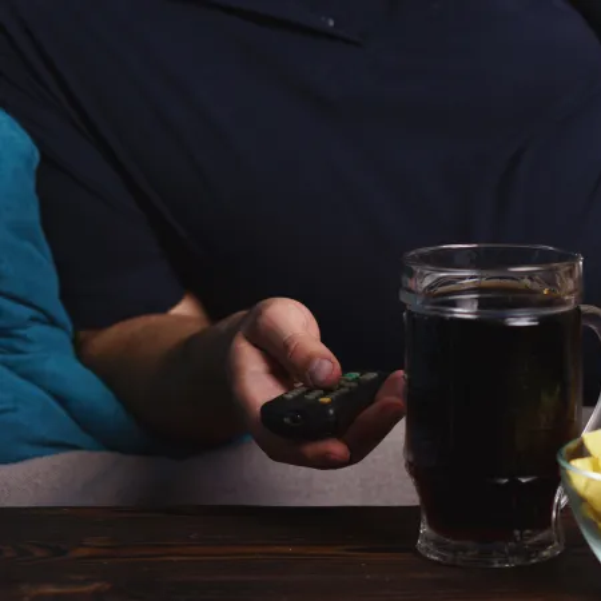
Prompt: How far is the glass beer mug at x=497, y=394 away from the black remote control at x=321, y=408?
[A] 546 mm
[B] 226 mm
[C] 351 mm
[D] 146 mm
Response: [D] 146 mm

